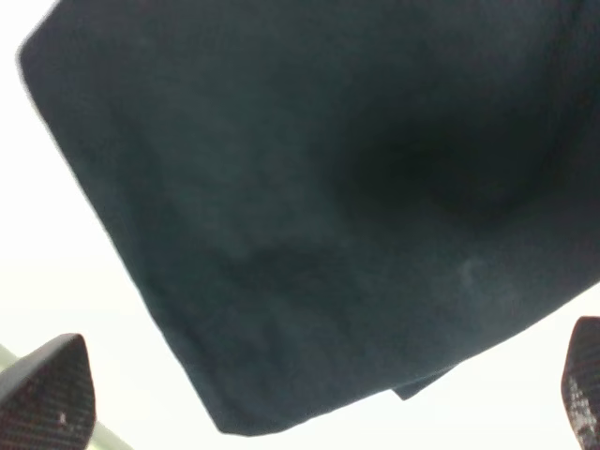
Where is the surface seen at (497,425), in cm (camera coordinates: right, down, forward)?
(8.4, 8.6, 24.4)

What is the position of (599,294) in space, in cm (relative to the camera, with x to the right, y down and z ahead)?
(11.9, 2.9, 22.8)

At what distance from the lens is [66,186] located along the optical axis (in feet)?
0.931

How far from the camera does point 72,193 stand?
284mm

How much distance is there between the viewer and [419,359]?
0.790 feet

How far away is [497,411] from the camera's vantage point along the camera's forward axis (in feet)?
0.799

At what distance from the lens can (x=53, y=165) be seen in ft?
0.930

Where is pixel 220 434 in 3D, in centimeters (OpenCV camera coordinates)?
(-3.8, 10.4, 28.0)

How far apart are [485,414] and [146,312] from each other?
0.534 feet

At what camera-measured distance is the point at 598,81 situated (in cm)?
20.6

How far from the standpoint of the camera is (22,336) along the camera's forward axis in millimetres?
303

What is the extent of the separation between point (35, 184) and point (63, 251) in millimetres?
36

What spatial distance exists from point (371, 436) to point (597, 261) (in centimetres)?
12.2

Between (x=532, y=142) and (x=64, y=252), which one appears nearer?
(x=532, y=142)

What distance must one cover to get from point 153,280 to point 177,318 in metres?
0.020

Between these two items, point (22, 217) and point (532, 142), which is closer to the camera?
point (532, 142)

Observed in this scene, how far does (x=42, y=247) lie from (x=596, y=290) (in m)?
0.257

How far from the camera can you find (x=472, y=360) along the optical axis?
9.63 inches

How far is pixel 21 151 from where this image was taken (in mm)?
287

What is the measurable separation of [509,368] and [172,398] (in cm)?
15.9
